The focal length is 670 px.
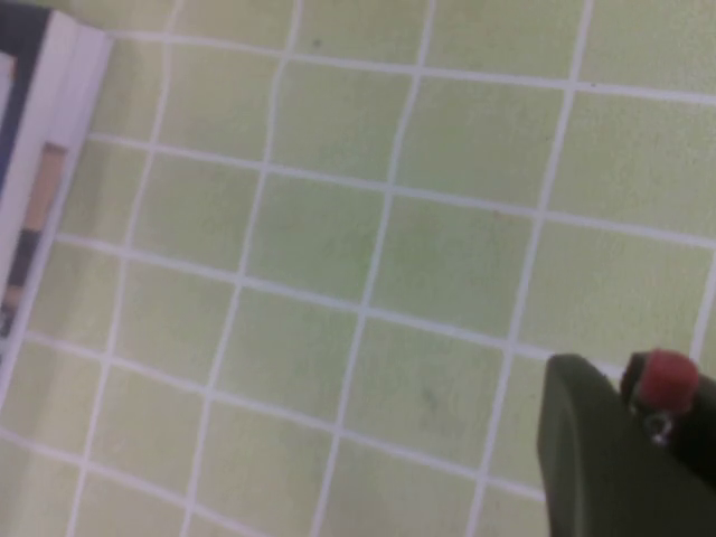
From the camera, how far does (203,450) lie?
0.237 meters

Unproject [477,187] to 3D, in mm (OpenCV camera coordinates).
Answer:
(40, -28, 211)

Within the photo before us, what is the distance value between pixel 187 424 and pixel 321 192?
95 millimetres

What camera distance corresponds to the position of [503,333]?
0.204 meters

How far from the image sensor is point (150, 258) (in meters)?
0.251

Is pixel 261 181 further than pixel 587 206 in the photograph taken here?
Yes

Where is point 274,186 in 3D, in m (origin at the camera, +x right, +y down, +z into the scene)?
(-0.026, -0.031, 0.235)

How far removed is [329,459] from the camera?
0.221 meters

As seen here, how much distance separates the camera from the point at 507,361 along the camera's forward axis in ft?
0.667

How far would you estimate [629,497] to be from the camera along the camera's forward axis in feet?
0.233

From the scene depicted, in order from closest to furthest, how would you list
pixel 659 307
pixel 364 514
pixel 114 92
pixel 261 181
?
pixel 659 307, pixel 364 514, pixel 261 181, pixel 114 92

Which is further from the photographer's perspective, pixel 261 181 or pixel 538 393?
pixel 261 181

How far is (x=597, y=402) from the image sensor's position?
96mm

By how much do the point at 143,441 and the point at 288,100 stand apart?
0.133m

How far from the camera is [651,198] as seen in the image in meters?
0.193

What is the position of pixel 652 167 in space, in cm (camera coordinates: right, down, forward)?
(8.6, -3.1, 19.4)

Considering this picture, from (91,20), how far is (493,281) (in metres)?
0.188

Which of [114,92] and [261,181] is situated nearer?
[261,181]

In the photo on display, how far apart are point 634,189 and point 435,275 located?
0.204ft

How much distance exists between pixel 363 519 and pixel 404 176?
0.111m

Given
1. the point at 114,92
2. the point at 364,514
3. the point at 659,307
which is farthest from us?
the point at 114,92

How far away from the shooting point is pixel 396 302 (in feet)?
0.711

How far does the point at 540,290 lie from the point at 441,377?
40 mm
